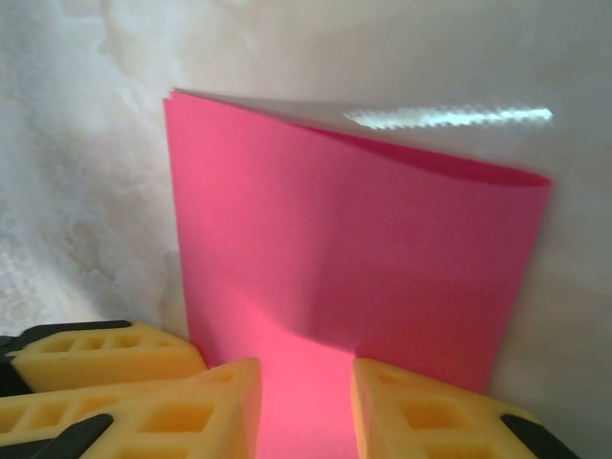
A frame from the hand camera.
In the actual world, the spot at (132, 392) is how far from the paper at (354, 239), in mm? A rough figure will do. Leave out the unit.
84
Q: distance between the spot at (331, 206) and the spot at (211, 417), in mm? A rough figure will do. Leave out the unit.
46
Give me the depth of the spot at (51, 409). (in mm) A rough figure will do. Leave out the unit.
105
I need to know: is the spot at (315, 206) over 50 millimetres from the camera?
yes
Estimate the distance from the camera to the paper at (354, 239). (in mm) A rough figure will do. Leave out the unit.
78
depth of the spot at (132, 392)
(in mm) A rough figure will do. Leave out the unit.
112
